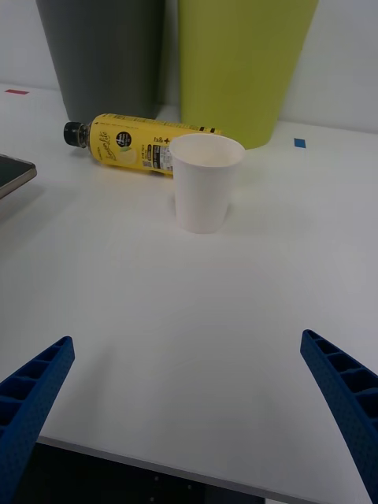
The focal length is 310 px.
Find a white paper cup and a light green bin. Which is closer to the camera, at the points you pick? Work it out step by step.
White paper cup: pixel (205, 182), depth: about 27.6 cm
Light green bin: pixel (241, 63), depth: about 39.9 cm
Compare the depths: 27.6 < 39.9
Closer to the camera: white paper cup
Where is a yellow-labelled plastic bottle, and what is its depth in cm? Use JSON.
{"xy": [135, 144], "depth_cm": 37.4}
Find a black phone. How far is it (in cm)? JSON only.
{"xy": [12, 174], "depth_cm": 31.1}
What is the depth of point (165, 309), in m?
0.250
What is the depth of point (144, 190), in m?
0.379
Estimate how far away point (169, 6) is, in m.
0.485
